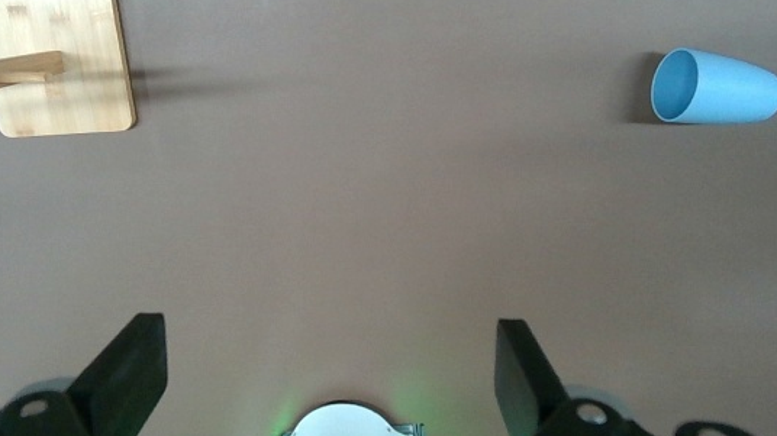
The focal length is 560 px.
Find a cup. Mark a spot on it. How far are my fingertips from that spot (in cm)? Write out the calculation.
Where the fingertips would meet: pixel (331, 350), depth ≈ 16.4 cm
Cup: pixel (718, 87), depth ≈ 56.3 cm
Ahead = object depth − fingertip depth = 56.3 − 16.4 = 39.9 cm
Right of the fingertips ≈ 36.5 cm
Down from the fingertips ≈ -11.3 cm
Total distance = √(ahead² + right² + down²) = √(39.9² + 36.5² + (-11.3)²) = 55.2 cm
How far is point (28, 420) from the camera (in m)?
0.101
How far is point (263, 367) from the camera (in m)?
0.735
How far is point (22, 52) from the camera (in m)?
0.633
